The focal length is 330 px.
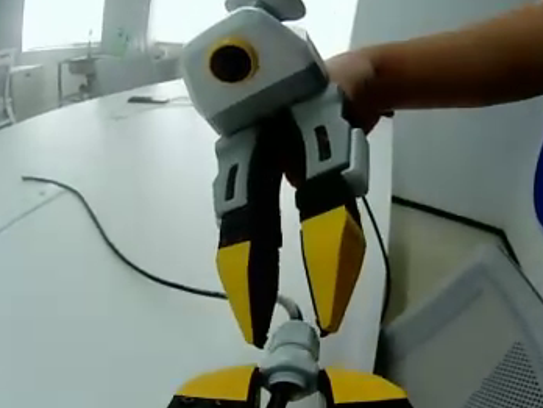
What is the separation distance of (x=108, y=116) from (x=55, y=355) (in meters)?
0.940

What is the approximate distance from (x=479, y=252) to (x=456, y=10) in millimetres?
2324

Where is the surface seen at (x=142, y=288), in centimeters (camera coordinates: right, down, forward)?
(-15.7, 10.0, 36.9)

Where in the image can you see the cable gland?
(291, 361)

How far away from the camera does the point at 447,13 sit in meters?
1.801

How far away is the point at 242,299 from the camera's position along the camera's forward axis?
145mm

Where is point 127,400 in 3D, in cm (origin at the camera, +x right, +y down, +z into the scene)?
(-13.3, 17.4, 23.9)

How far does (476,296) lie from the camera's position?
0.860ft

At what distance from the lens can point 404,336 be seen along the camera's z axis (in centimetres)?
32.3

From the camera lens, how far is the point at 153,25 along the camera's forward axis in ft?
8.974

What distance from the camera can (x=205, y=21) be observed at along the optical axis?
2601 mm

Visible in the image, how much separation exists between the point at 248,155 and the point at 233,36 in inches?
2.70

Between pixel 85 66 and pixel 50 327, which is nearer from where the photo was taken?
pixel 50 327

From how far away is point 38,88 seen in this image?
2.821m

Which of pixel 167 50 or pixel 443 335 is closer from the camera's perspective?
pixel 443 335

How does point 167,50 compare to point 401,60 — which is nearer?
point 401,60

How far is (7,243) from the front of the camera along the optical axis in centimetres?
38.8

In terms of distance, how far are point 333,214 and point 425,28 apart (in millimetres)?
2412
